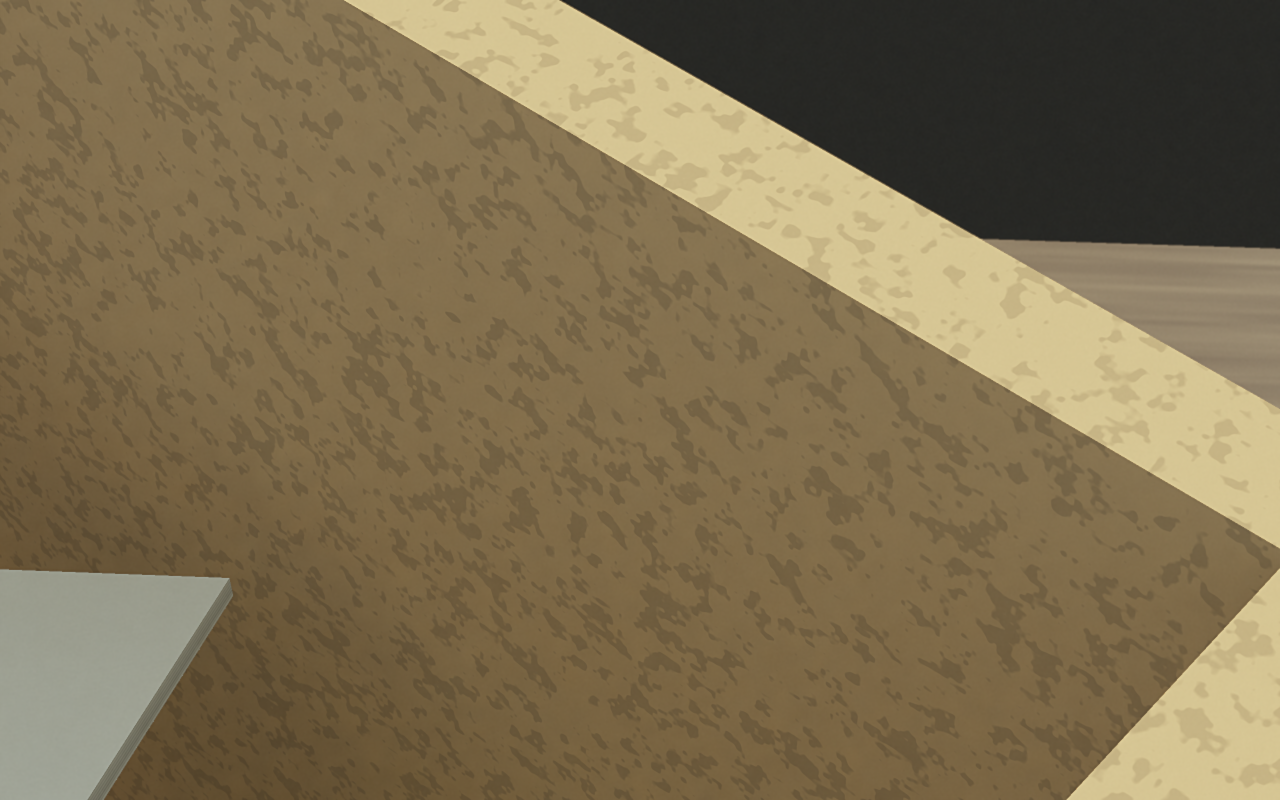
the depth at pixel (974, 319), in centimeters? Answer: About 33.7 cm.
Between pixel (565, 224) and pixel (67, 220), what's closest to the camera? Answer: Pixel (565, 224).
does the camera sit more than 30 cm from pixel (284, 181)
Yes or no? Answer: Yes.
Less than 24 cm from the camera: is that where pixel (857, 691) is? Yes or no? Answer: No.
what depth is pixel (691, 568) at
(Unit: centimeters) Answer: About 38.4 cm.
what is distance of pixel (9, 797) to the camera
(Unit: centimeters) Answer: About 39.3 cm.
